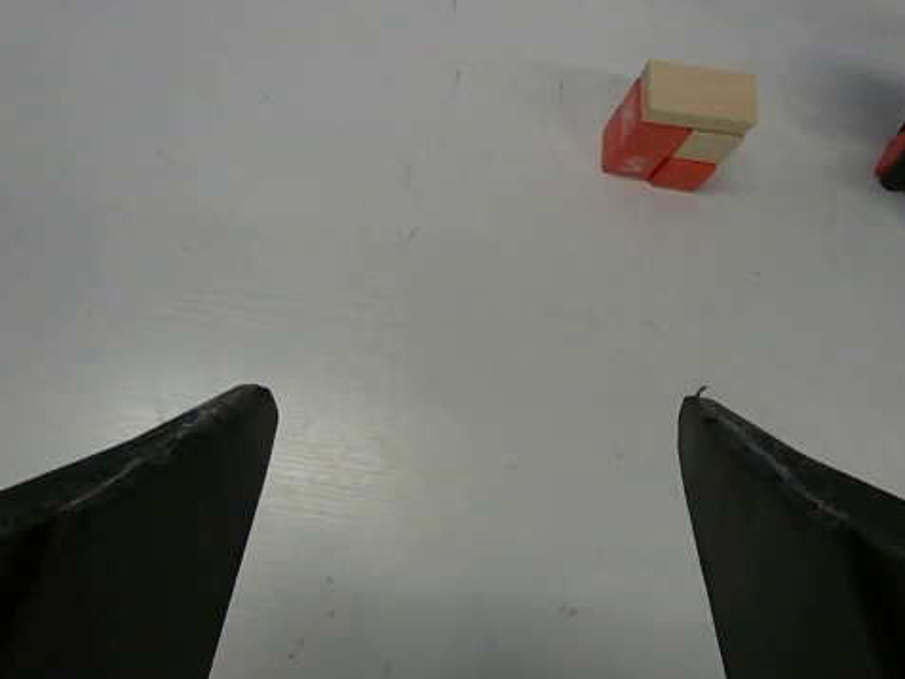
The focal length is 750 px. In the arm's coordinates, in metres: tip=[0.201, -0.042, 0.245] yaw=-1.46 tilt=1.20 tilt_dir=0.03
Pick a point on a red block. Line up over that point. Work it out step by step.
Red block: pixel (639, 145)
Going straight down, the gripper lands at: (390, 500)
Offset right in the picture ≈ 0.123 m
Offset up in the picture ≈ 0.192 m
Picture right, in the arm's axes = (cos(yaw), sin(yaw)) = (cos(-1.46), sin(-1.46)) = (0.111, -0.994)
Picture up, in the arm's axes = (-sin(yaw), cos(yaw)) = (0.994, 0.111)
Move = offset right × picture right + offset up × picture up = 0.123 × (0.111, -0.994) + 0.192 × (0.994, 0.111) = (0.205, -0.101) m
New position = tip + move = (0.201, -0.042) + (0.205, -0.101) = (0.406, -0.143) m
Length of the move = √(0.205² + (-0.101)²) = 0.229 m
Lined up already (within 0.02 m)? 0.229 ≥ 0.02, so no
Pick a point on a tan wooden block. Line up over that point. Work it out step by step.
Tan wooden block: pixel (712, 99)
Going straight down, the gripper lands at: (390, 500)
Offset right in the picture ≈ 0.148 m
Offset up in the picture ≈ 0.199 m
Picture right, in the arm's axes = (cos(yaw), sin(yaw)) = (cos(-1.46), sin(-1.46)) = (0.111, -0.994)
Picture up, in the arm's axes = (-sin(yaw), cos(yaw)) = (0.994, 0.111)
Move = offset right × picture right + offset up × picture up = 0.148 × (0.111, -0.994) + 0.199 × (0.994, 0.111) = (0.214, -0.125) m
New position = tip + move = (0.201, -0.042) + (0.214, -0.125) = (0.415, -0.167) m
Length of the move = √(0.214² + (-0.125)²) = 0.248 m
Lined up already (within 0.02 m)? 0.248 ≥ 0.02, so no
